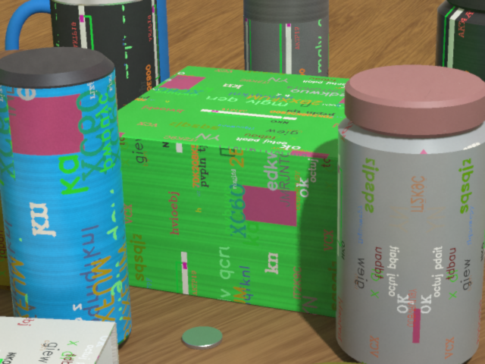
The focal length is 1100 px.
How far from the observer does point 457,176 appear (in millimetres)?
437

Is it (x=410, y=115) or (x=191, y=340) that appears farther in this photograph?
(x=191, y=340)

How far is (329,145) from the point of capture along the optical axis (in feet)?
1.681

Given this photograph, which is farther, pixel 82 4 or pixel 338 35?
pixel 338 35

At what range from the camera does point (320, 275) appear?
1.706 feet

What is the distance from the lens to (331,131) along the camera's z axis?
1.742ft

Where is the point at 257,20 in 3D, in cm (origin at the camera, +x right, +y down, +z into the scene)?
(0.9, -10.2, 69.2)

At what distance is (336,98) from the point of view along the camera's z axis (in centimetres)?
58.1

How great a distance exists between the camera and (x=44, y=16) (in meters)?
4.067

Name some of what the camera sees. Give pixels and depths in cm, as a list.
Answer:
- coin [201,337]: 50.7 cm
- box [235,187]: 52.0 cm

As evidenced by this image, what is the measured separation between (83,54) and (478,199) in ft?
0.581

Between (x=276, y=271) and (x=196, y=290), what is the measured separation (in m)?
0.045

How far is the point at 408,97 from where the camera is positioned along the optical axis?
17.06 inches

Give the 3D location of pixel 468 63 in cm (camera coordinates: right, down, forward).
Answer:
(11.9, -6.2, 57.7)

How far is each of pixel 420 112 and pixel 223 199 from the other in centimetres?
13.0

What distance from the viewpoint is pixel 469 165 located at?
439mm

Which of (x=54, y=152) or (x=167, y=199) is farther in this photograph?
(x=167, y=199)

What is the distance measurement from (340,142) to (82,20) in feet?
0.836
